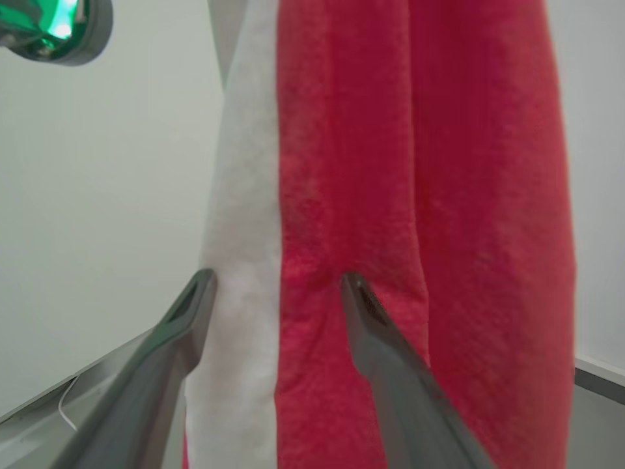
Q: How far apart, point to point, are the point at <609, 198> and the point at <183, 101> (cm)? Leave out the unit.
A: 76.2
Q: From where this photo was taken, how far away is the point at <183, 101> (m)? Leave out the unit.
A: 0.661
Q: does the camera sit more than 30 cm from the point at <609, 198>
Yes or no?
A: Yes
